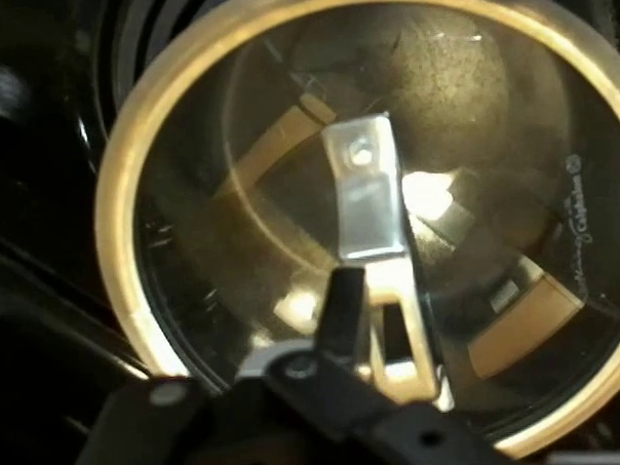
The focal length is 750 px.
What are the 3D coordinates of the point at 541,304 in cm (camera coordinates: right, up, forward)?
(10.4, -3.3, 32.8)

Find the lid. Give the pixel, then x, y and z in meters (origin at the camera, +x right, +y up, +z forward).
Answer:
[483, 91], at (0.075, 0.061, 0.319)

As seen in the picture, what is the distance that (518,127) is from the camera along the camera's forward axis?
322 millimetres

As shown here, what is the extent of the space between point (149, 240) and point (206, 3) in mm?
117

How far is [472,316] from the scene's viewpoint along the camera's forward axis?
352 millimetres

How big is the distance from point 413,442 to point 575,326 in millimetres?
217

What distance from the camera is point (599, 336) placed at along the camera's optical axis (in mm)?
253

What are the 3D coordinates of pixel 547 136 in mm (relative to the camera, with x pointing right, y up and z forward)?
(104, 43, 319)

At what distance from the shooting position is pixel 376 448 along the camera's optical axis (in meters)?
0.090

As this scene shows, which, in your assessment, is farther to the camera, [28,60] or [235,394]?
[28,60]

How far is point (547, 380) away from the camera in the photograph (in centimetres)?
26.3

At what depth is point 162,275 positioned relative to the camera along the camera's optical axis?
0.843 feet

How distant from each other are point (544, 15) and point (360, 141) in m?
0.059

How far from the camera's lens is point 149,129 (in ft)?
0.731

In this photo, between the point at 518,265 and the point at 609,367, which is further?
the point at 518,265

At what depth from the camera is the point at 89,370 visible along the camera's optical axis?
1.364 ft

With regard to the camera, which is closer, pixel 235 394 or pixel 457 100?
pixel 235 394

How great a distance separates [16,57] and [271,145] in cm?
11.8
